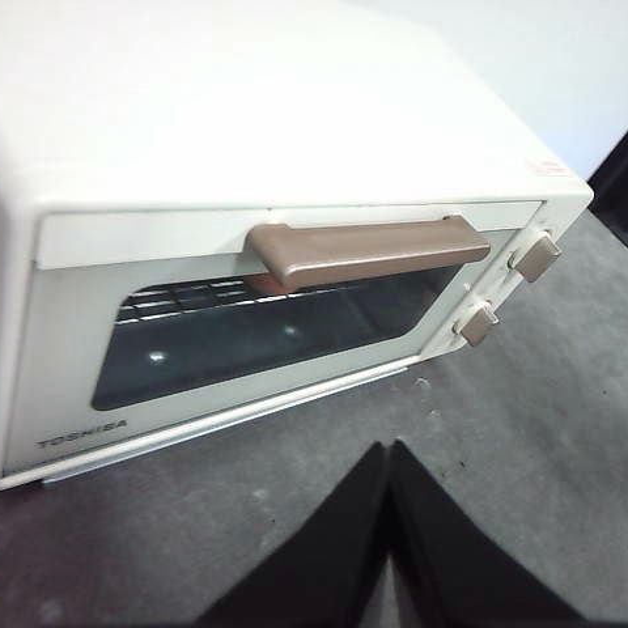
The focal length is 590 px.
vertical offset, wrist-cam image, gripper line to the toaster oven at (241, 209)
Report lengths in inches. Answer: You need 1.2 in up.
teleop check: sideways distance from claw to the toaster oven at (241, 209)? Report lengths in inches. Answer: About 2.2 in left, I think.
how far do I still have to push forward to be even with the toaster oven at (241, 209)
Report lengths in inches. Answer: It's 4.7 in.
